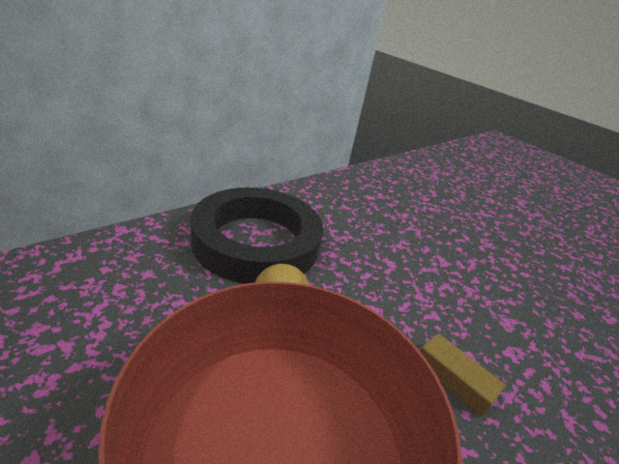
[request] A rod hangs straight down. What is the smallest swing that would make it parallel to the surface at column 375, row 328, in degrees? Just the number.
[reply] 2
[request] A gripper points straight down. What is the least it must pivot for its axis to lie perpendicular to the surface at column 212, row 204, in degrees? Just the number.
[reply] 1
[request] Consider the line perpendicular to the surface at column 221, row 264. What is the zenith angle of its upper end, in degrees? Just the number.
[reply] 90
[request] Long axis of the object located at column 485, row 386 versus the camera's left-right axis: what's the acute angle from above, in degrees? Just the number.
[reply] 47
